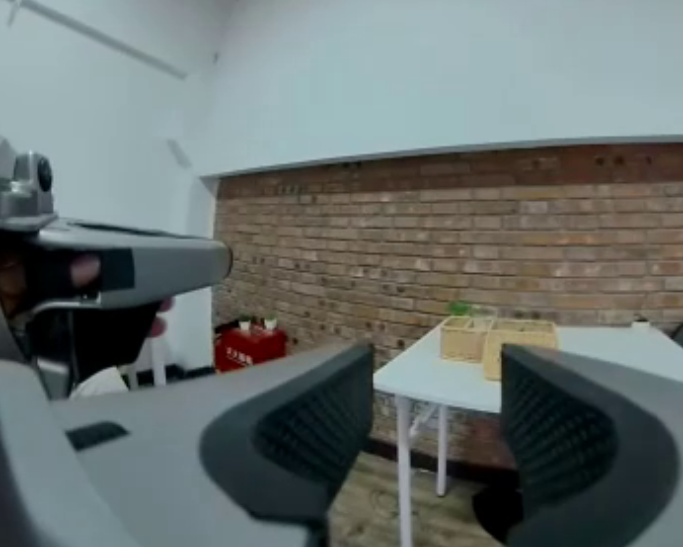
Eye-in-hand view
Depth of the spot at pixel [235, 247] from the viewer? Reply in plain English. Measured from the camera, the spot at pixel [235, 247] is 1.95 m away.
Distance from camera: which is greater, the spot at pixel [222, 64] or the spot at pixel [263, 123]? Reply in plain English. Of the two, the spot at pixel [222, 64] and the spot at pixel [263, 123], the farther is the spot at pixel [222, 64].
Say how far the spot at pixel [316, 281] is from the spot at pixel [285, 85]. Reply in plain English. A straight line from the spot at pixel [316, 281] to the spot at pixel [285, 85] would be 1.05 m long.
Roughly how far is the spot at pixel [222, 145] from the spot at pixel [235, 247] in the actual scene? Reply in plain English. A straight line from the spot at pixel [222, 145] to the spot at pixel [235, 247] would be 0.64 m long.
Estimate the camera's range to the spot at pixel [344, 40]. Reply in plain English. Seen from the camera, the spot at pixel [344, 40] lies at a depth of 1.20 m.
